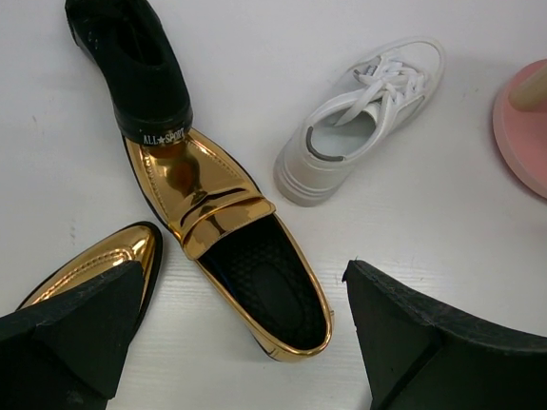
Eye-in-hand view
Q: If the white sneaker is nudged a bit to the left in the camera view, does the horizontal gap between it and the shiny gold pointed shoe at pixel 227,228 shrink?
A: Yes
Q: Suppose the white sneaker stays put and the gripper edges right from the camera's view. Does the gap between them shrink?
A: Yes
Q: To swap the shiny gold pointed shoe at pixel 227,228 and the black shoe at pixel 115,27, which way should someone at the camera slide the black shoe at pixel 115,27, right or left?
A: Right
Q: Would a line sliding down from the top of the photo reach the white sneaker before the shiny gold pointed shoe at pixel 227,228?
A: Yes
Q: Laying a cloth over one half of the frame, right or left, which half leaves the black shoe at pixel 115,27 uncovered?
A: Right
